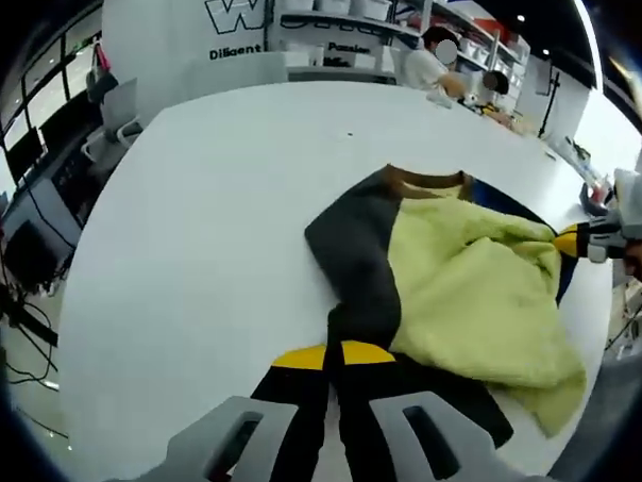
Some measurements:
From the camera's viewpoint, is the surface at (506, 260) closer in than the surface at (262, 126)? Yes
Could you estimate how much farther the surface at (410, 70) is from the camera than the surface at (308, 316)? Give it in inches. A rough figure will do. Roughly 32in farther from the camera.
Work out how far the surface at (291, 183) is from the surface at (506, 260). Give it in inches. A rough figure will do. roughly 10in
